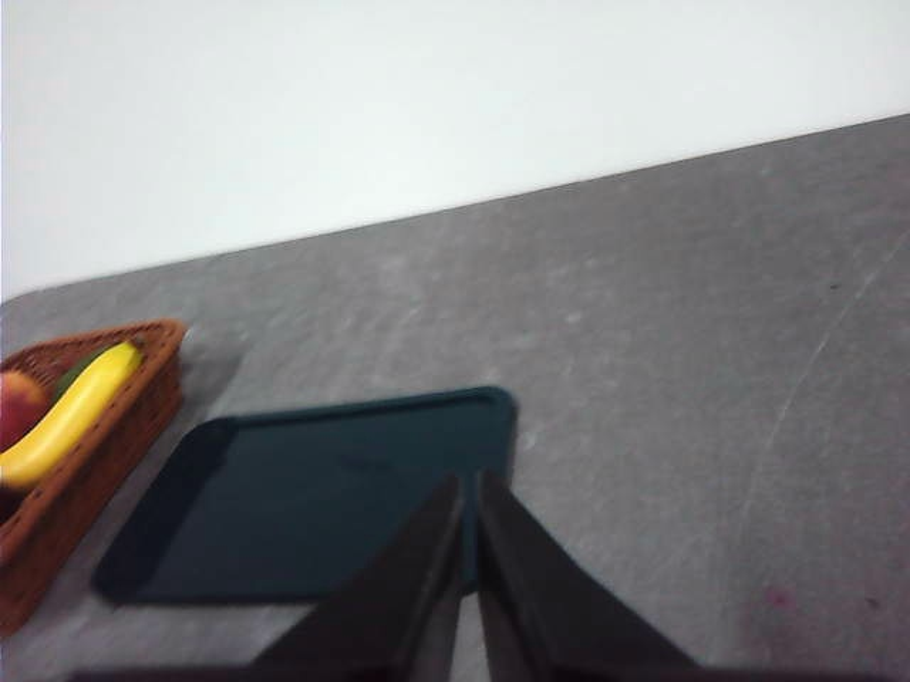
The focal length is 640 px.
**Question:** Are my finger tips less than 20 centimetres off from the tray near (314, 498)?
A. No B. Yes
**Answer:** A

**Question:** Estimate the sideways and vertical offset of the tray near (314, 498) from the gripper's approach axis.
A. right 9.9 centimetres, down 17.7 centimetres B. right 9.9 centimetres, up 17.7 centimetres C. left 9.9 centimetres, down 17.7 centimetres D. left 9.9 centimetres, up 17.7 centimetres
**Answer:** C

